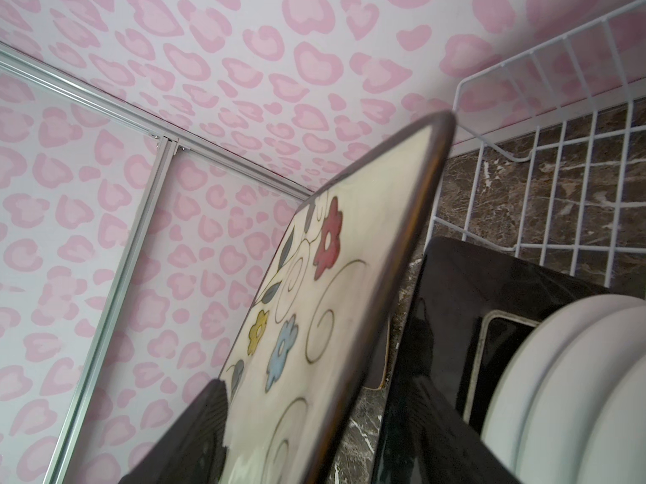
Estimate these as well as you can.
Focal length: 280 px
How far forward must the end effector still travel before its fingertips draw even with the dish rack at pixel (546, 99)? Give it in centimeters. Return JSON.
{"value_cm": 32.5}
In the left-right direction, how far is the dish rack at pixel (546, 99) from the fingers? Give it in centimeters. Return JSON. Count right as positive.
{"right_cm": 28.6}
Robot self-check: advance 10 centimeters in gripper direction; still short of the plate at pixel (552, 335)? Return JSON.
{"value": false}
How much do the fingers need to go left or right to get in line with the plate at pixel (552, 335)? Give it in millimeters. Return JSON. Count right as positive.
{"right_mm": 137}
